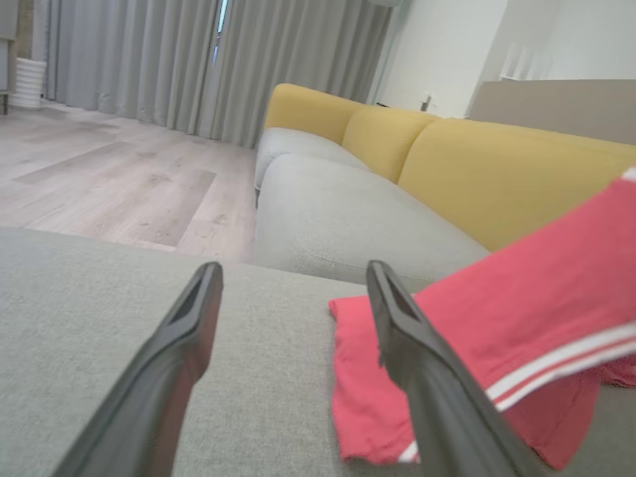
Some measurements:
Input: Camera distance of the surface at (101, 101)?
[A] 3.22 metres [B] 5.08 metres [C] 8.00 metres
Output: A
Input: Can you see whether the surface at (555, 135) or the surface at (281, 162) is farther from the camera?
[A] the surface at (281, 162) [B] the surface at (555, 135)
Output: A
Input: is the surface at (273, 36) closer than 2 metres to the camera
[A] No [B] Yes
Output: A
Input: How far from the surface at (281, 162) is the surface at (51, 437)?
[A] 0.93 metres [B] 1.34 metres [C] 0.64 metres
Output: B
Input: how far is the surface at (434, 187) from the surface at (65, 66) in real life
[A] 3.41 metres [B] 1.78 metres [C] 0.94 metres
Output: A
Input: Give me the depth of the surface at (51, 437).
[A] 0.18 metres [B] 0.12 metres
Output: A
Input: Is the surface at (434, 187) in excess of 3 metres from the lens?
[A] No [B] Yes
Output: A
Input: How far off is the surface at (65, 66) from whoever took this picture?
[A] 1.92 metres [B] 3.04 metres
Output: B
